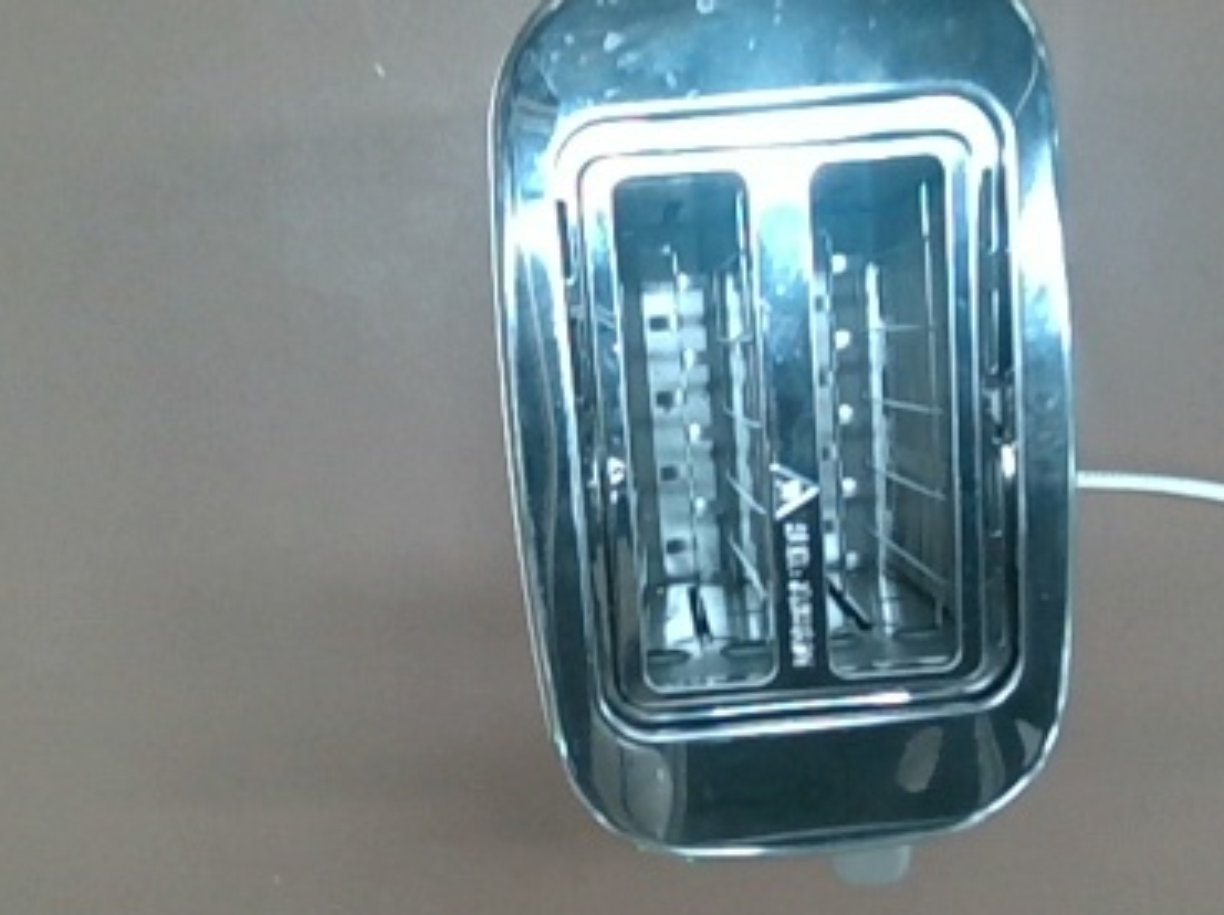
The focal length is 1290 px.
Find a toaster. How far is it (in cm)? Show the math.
Position in the image: (784, 386)
Edges: (504, 431), (1073, 390)
Apparent size = √((1073 - 504)² + (431 - 390)²) = 570 px
Real size ≈ 15.5 cm
Distance = focal length · real size / apparent size = 1290 · 15.5 / 570 = 35.1 cm
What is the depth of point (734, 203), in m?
0.347
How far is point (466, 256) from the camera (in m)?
0.515
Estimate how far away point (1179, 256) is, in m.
0.519
